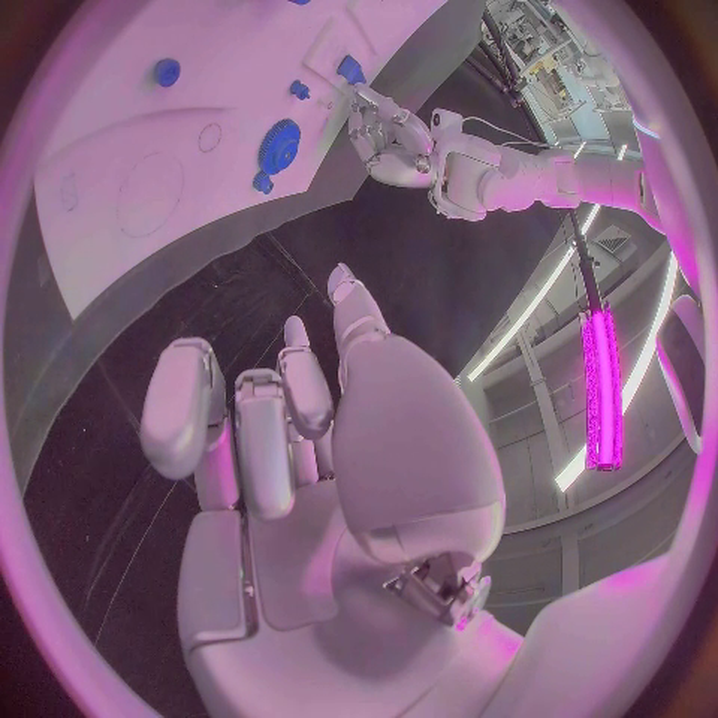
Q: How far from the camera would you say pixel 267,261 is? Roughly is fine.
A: Approximately 33 inches.
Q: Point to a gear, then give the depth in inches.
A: 278,147, 7 inches
